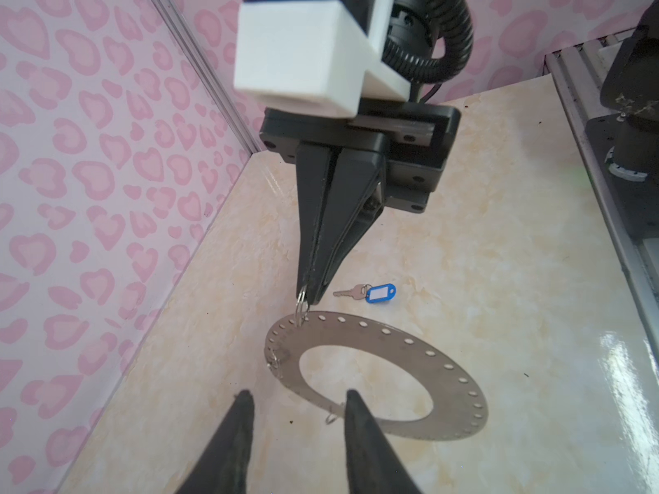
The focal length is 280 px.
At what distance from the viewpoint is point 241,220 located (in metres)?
0.654

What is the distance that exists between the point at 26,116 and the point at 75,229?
0.607 ft

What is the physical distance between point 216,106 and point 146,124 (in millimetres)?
233

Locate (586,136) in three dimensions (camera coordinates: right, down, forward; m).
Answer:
(0.357, -0.145, 0.441)

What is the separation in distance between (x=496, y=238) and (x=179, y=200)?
0.649 metres

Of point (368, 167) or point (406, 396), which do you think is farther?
point (406, 396)

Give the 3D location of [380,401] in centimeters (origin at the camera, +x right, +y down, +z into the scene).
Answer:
(5.5, 16.4, 32.5)

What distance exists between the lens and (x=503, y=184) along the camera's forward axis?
44.5 centimetres

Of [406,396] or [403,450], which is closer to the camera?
[403,450]

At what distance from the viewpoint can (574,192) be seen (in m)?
0.397

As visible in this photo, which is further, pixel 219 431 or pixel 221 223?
pixel 221 223

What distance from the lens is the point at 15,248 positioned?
1.247 ft

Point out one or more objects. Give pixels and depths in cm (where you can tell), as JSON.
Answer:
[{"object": "keyring", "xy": [441, 371]}, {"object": "blue-tagged key", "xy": [379, 293], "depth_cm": 39.5}]

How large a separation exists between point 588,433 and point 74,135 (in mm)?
790

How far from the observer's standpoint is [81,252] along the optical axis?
0.460 metres

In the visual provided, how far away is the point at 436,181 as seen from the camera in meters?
0.158

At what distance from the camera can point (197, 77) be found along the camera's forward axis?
27.94 inches

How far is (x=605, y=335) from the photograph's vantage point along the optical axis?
29.9 centimetres
